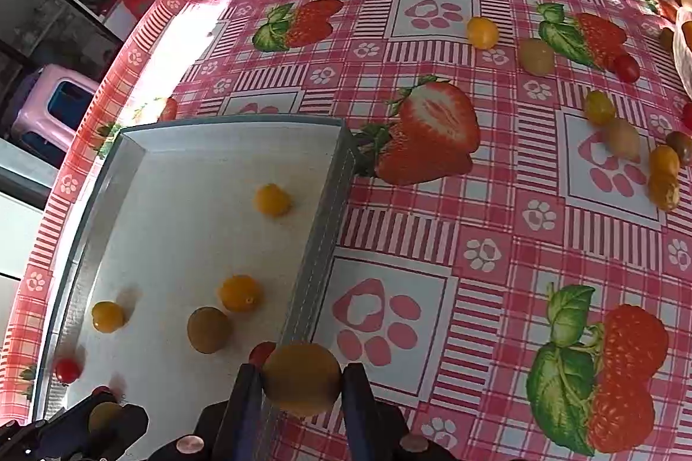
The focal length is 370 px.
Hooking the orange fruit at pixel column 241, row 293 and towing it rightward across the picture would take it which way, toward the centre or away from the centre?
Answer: Toward the centre.
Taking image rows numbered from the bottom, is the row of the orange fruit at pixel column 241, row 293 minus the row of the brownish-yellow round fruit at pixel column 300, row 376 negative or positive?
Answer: Positive.
